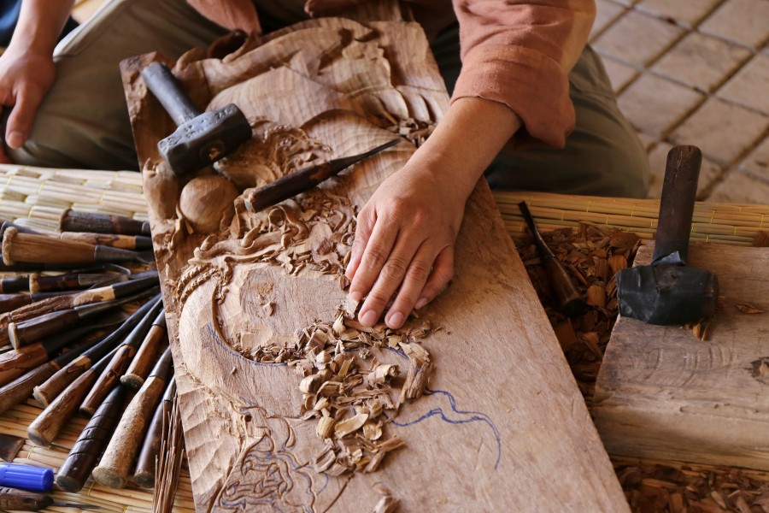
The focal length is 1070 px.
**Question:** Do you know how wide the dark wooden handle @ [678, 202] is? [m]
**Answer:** 0.036m

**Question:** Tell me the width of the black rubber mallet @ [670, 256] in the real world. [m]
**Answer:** 0.093m

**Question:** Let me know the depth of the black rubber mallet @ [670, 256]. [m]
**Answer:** 1.106m

